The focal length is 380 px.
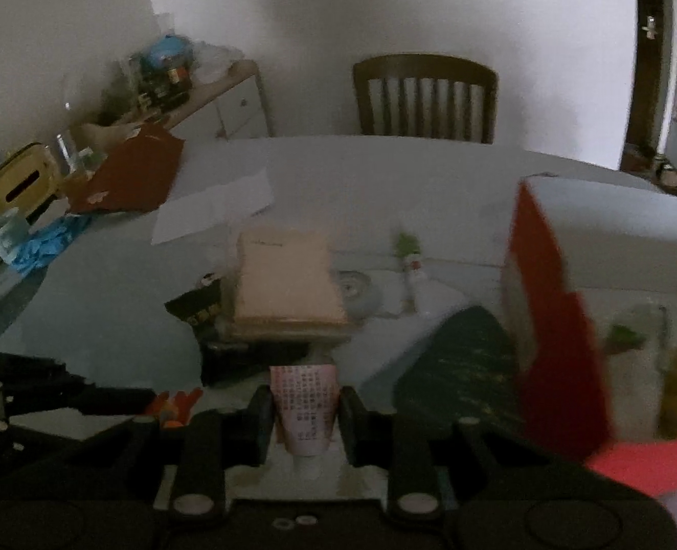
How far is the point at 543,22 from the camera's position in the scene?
824 mm

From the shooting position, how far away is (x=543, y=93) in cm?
98.1

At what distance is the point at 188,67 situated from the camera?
1050mm

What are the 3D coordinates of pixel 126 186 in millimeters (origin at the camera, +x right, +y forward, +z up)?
(-325, 517, 144)

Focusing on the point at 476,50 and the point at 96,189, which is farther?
the point at 476,50

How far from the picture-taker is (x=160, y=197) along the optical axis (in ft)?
1.718

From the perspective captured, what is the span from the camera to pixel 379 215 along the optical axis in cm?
41.8

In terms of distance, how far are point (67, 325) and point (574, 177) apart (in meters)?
0.679

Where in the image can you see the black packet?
(198, 310)

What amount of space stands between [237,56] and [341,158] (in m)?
0.873

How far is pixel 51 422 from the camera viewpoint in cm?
25.5

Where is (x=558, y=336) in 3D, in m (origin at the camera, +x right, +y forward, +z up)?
(0.122, 0.183, -0.031)

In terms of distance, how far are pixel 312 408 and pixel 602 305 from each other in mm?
296

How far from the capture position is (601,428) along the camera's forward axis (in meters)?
0.119

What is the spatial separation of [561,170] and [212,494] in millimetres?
572

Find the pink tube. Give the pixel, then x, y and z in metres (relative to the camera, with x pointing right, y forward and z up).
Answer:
[304,407], at (-0.011, 0.125, -0.045)

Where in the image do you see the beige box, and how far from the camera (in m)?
(288, 284), 0.275 m

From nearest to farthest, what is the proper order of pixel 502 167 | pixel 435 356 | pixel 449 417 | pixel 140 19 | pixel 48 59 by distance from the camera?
pixel 449 417 < pixel 435 356 < pixel 502 167 < pixel 48 59 < pixel 140 19

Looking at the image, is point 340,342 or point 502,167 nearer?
point 340,342

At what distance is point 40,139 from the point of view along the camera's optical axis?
64.6 centimetres
